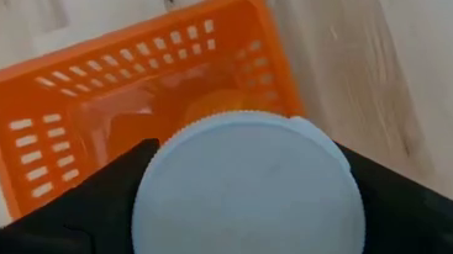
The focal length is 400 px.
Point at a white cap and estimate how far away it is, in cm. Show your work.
Position in the image: (248, 221)
Endpoints: (135, 208), (362, 208)
Size in the image = 362 − 135 = 227 px
True size ≈ 4.4 cm
Depth = focal length × true size / size in the image = 400 × 4.4 / 227 = 7.8 cm
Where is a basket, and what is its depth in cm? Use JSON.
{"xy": [111, 91], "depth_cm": 20.0}
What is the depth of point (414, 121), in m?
0.20
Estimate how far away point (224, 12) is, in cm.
15.0
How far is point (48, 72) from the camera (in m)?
0.15
